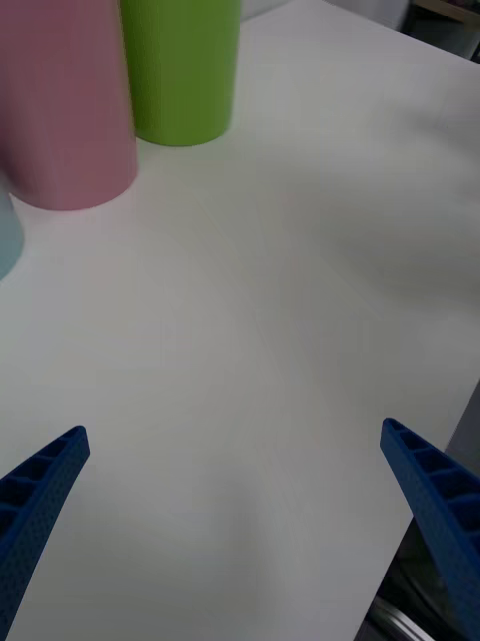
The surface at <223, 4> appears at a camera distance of 15.2 in.
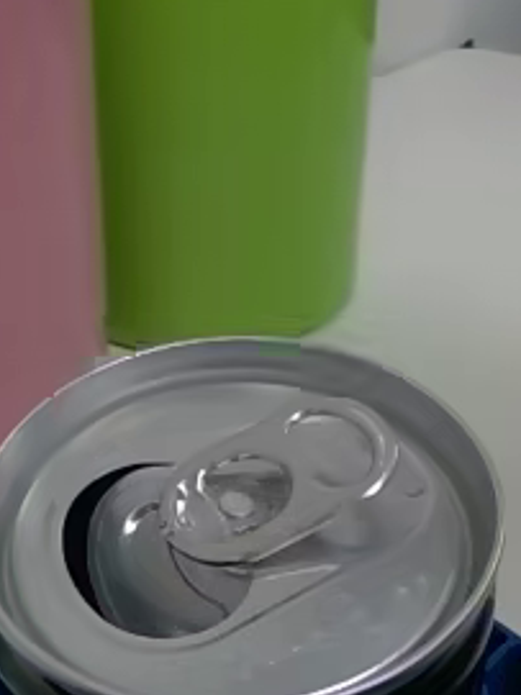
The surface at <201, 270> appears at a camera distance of 16.5 in.
